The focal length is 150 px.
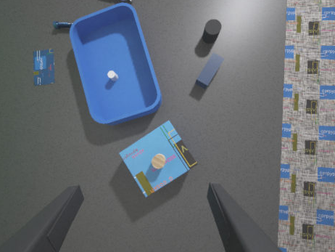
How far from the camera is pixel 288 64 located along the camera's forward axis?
0.946 metres

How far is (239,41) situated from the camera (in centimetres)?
33.5

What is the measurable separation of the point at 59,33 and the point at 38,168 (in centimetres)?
32.8

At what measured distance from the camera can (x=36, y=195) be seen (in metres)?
0.327

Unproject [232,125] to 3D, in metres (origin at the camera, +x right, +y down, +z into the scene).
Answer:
(0.138, 0.000, 0.321)

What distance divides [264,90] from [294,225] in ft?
3.266

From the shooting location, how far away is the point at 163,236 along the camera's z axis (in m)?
0.308

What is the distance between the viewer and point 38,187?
1.076 ft

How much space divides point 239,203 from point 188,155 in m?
0.157

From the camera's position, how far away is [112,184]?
1.054ft

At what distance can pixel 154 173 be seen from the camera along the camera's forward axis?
26.5cm

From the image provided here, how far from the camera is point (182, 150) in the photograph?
0.267m

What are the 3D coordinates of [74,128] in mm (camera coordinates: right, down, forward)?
(-217, 8, 335)

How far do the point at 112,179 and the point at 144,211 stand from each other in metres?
0.099

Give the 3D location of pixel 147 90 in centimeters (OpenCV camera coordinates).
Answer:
(-4.6, -7.8, 33.2)

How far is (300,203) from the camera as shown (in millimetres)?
880

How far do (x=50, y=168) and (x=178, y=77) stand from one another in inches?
14.34
